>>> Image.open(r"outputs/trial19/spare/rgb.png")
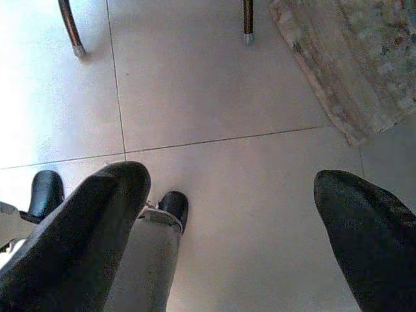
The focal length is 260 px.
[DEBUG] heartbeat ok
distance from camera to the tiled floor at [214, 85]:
63 centimeters.
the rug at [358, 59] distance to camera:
65 centimeters.
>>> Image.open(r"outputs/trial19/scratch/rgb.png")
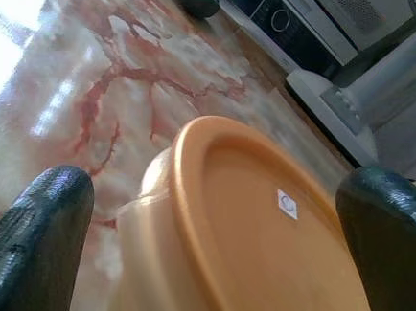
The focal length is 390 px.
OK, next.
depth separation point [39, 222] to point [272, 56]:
83 centimeters.
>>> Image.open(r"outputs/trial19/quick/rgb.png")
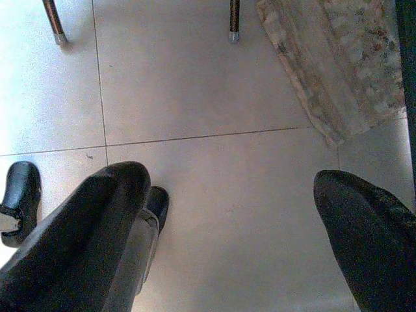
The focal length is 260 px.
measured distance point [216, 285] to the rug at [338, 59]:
64 centimeters.
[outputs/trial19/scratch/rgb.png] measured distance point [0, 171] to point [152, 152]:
10 centimeters.
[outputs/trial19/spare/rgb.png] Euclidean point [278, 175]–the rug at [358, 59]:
35 centimeters.
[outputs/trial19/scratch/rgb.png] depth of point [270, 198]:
17 centimeters.
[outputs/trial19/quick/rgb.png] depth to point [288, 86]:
66 centimeters.
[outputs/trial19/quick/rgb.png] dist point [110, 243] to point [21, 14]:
73 centimeters.
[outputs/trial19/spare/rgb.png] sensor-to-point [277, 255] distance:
64 centimeters.
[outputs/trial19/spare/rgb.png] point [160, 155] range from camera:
63 centimeters.
